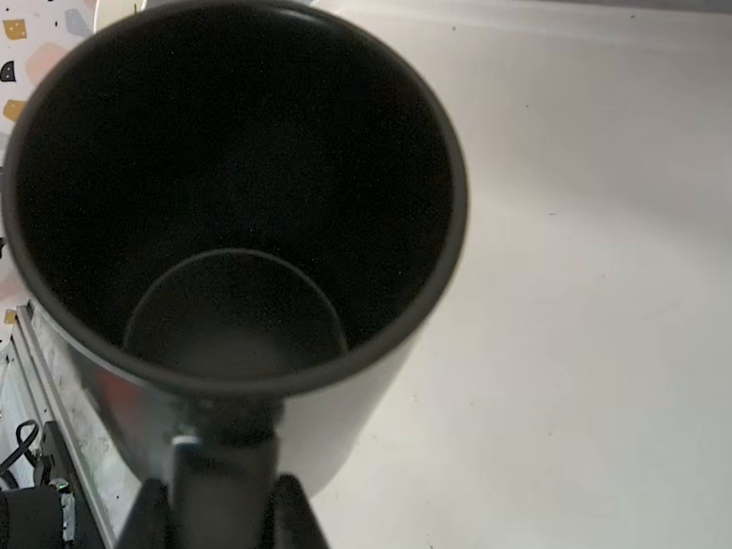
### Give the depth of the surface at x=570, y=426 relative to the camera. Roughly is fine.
23 cm.

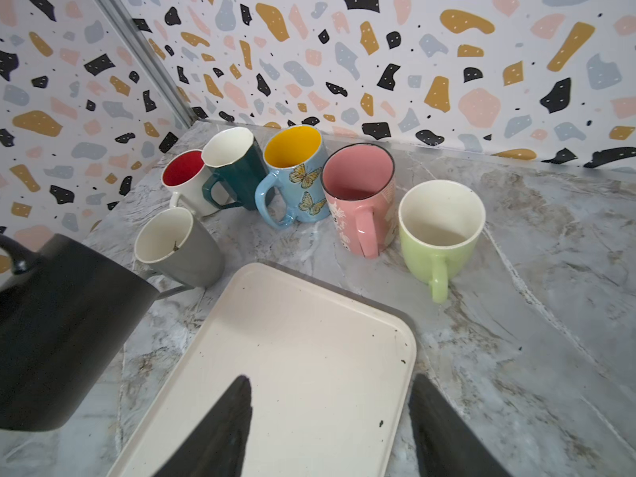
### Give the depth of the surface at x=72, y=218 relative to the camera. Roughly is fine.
60 cm.

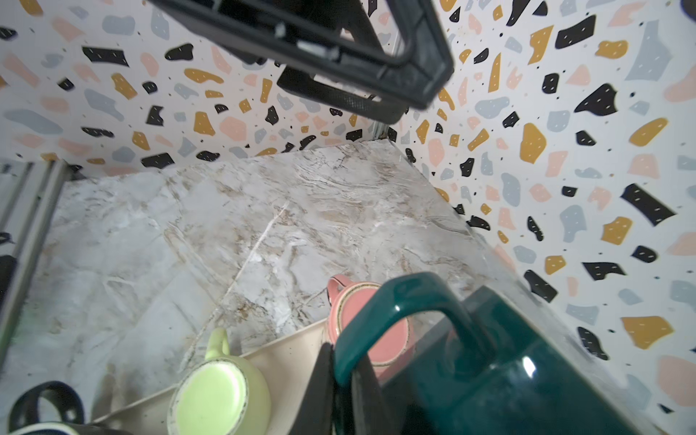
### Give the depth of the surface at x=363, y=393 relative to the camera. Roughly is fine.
7 cm.

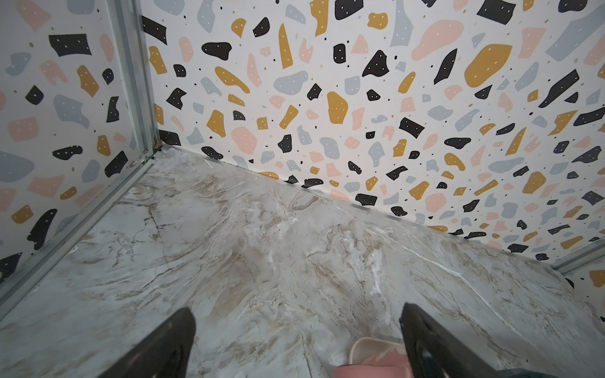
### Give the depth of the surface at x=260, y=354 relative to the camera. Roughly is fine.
27 cm.

